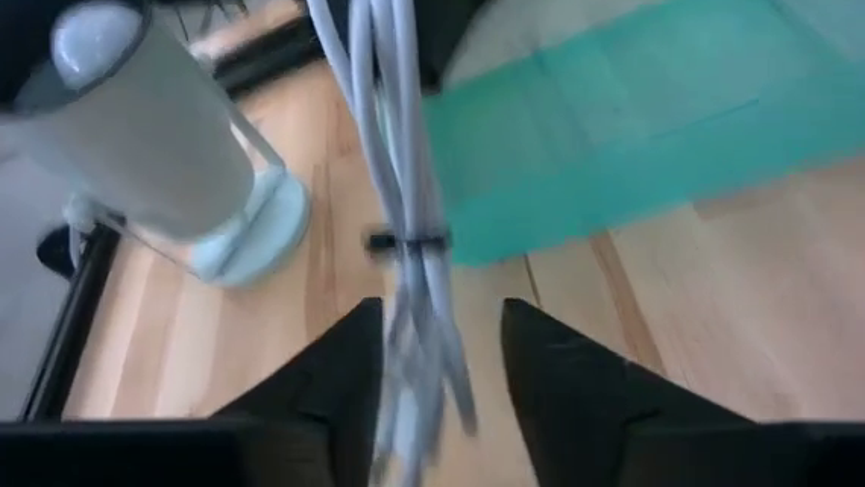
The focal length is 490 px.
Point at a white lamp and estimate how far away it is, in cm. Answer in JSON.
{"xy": [66, 67], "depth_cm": 28.0}
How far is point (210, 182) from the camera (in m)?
0.351
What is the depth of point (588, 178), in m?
0.327
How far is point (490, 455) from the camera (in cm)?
26.5
